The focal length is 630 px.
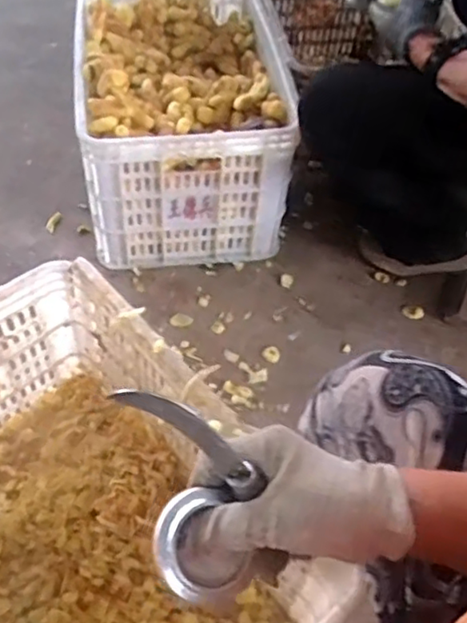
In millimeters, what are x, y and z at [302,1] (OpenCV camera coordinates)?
(130, -595, 1233)

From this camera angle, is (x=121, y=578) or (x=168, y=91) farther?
(x=168, y=91)

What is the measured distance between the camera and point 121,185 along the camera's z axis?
99.9 centimetres

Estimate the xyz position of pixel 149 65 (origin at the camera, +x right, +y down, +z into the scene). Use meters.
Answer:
(-0.146, -0.426, 1.083)

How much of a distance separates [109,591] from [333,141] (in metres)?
0.69

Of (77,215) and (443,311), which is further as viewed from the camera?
(77,215)

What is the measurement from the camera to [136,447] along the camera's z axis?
2.800ft

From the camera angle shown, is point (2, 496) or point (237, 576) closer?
point (237, 576)

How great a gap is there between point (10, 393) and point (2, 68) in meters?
0.87

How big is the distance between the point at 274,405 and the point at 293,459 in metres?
0.63

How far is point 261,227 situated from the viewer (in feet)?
3.60

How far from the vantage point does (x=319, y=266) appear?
3.737 ft

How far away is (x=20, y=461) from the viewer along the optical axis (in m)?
0.91

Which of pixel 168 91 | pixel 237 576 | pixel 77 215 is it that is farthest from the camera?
pixel 77 215

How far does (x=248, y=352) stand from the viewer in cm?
105.3

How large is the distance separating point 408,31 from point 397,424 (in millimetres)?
608

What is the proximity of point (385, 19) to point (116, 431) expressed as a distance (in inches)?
26.43

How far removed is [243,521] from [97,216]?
0.79m

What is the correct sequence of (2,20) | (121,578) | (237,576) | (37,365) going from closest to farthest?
(237,576) < (121,578) < (37,365) < (2,20)

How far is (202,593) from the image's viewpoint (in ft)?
1.18

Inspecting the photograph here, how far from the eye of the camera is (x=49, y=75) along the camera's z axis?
4.614 feet

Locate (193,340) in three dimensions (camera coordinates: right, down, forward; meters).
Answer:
(-0.069, 0.049, 1.059)

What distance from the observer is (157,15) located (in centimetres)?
110.8
